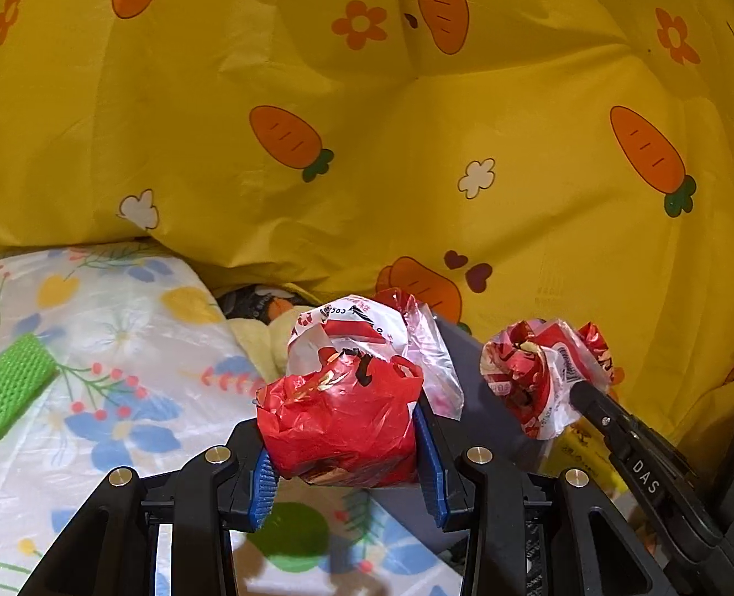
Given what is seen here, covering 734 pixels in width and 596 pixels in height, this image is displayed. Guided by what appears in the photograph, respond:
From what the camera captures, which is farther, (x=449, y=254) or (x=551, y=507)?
(x=449, y=254)

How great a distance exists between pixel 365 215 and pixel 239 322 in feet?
0.955

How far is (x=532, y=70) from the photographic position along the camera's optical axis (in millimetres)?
370

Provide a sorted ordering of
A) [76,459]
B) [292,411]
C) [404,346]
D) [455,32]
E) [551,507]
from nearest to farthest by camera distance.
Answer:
[551,507], [292,411], [404,346], [76,459], [455,32]

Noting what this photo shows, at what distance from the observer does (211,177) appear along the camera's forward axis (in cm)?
43.1

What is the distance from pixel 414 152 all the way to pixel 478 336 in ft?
1.053

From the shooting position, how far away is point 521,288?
0.467m

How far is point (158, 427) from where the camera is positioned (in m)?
0.221

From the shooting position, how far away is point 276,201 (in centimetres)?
53.2

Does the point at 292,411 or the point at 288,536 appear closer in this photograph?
the point at 292,411

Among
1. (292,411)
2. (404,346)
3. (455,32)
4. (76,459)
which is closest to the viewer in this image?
(292,411)

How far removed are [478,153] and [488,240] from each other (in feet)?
0.444

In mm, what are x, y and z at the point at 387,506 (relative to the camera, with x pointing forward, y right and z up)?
(233, 18, -167)

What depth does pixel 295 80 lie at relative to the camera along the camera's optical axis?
1.380 feet

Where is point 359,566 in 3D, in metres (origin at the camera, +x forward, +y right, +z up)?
(0.184, -0.002, -0.191)

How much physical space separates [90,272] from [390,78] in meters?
0.534

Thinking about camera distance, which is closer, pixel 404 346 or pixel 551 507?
pixel 551 507

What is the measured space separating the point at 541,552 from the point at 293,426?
0.241 ft

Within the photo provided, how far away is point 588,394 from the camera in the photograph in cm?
17.7

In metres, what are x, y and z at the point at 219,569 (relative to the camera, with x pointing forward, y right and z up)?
(0.040, -0.025, -0.048)

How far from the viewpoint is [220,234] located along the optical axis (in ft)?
1.578

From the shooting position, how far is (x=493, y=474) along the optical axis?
2.62 inches

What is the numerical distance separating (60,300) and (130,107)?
23.0 cm
